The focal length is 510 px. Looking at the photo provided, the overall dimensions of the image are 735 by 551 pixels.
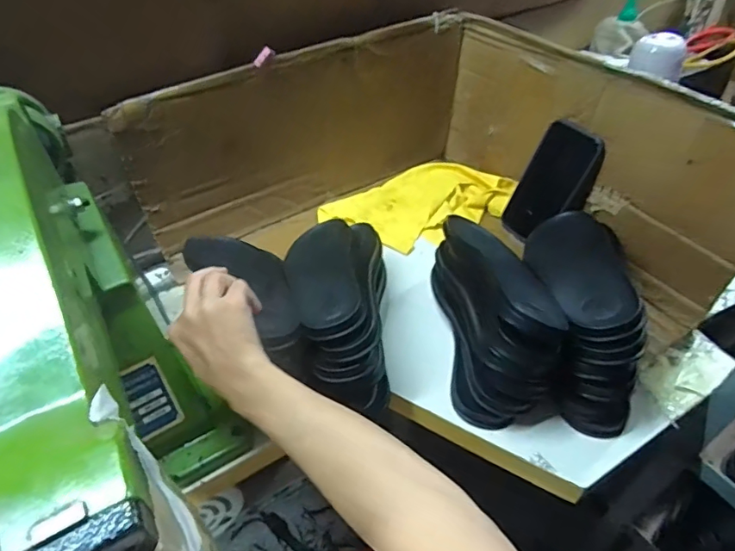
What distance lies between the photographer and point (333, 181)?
826 mm

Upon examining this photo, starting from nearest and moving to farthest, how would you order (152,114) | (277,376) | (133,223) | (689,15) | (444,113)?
(277,376), (152,114), (133,223), (444,113), (689,15)

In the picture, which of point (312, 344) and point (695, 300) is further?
point (695, 300)

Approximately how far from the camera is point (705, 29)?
3.658ft

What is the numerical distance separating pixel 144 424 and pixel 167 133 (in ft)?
1.18

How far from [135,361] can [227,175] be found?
0.34 metres

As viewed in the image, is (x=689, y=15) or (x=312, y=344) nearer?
(x=312, y=344)

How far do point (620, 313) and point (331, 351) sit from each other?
0.28 metres

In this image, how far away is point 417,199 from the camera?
0.82 metres

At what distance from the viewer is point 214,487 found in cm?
51.5

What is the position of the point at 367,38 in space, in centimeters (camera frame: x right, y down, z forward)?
(-0.1, -33.1, 71.4)

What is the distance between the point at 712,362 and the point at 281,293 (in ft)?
1.64

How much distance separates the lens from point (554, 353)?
50.2cm

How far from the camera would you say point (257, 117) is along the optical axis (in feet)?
2.25

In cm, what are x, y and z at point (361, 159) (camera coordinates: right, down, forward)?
(-1.1, -18.9, 83.4)

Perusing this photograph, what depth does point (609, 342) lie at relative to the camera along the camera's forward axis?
50.4 centimetres

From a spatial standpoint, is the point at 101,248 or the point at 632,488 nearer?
the point at 101,248

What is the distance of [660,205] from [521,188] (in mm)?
176

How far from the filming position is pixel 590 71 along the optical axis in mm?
660

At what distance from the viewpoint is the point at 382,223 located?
78.0cm

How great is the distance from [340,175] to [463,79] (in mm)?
243

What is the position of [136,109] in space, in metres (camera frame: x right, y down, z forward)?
(-0.275, -0.197, 0.586)

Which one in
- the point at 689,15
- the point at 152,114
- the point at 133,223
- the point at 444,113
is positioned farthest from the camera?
the point at 689,15
